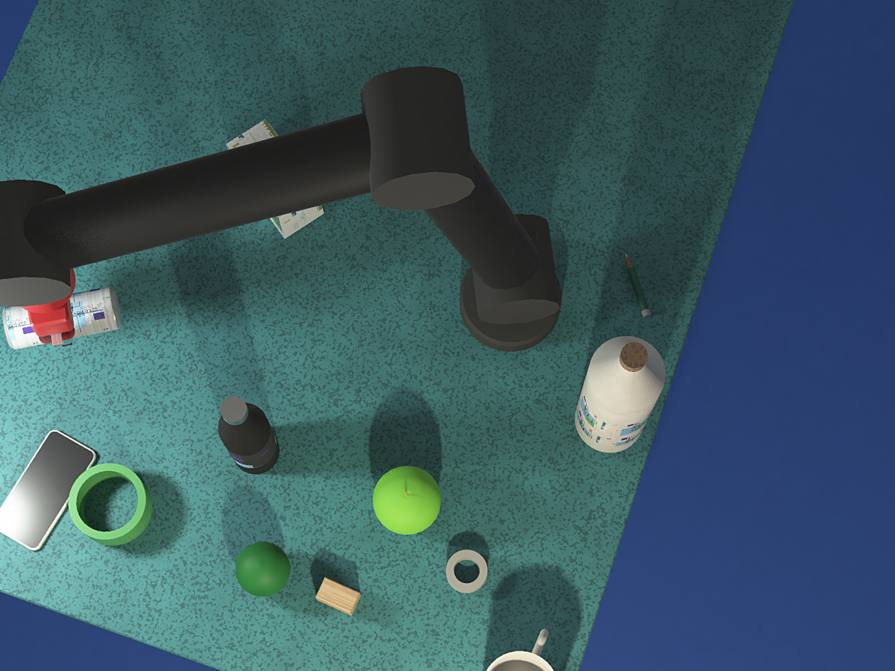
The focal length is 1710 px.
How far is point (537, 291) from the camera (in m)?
2.031
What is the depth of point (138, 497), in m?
2.105
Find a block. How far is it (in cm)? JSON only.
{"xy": [338, 596], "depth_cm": 208.7}
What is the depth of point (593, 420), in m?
2.049
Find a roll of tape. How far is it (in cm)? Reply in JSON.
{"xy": [92, 481], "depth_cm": 213.5}
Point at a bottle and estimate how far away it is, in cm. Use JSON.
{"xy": [619, 393], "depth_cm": 192.6}
